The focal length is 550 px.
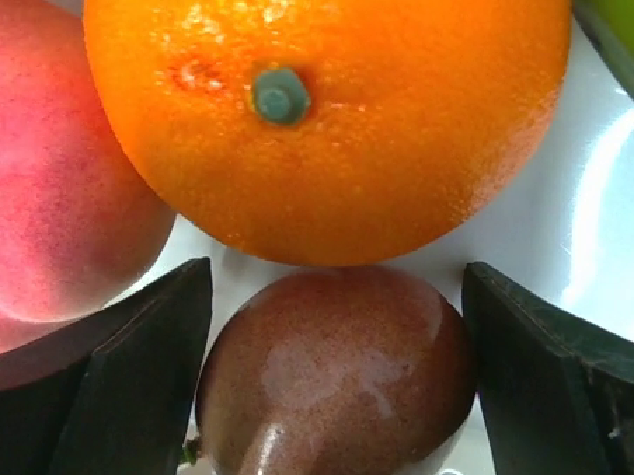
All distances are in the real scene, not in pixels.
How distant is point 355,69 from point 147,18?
30mm

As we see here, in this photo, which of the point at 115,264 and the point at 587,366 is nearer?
the point at 587,366

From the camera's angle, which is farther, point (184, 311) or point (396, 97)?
point (184, 311)

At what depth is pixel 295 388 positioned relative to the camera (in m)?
0.108

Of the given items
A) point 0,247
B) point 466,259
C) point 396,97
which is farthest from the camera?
point 466,259

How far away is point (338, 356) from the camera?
10.8cm

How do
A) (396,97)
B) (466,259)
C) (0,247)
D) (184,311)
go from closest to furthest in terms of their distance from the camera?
(396,97) → (0,247) → (184,311) → (466,259)

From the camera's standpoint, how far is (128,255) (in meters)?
0.111

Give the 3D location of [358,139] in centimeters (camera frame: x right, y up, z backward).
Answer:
(0.6, 1.4, -7.9)

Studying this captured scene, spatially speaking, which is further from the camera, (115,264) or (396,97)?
(115,264)

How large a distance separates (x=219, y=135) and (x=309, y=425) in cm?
5.7

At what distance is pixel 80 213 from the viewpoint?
3.97 inches

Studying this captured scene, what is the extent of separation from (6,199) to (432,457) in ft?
0.305

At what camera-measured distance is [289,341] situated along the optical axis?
110 mm

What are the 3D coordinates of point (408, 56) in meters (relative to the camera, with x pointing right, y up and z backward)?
(0.012, 0.025, -0.073)

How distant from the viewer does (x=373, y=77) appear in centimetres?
7.4

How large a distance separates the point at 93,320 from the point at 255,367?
0.032m

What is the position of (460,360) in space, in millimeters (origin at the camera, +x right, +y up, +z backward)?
(31, -26, -117)

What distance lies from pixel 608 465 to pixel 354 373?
0.050 metres

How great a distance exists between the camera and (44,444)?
6.9 cm

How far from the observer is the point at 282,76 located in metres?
0.073

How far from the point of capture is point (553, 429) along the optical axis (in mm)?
84

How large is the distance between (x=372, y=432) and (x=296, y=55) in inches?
2.75
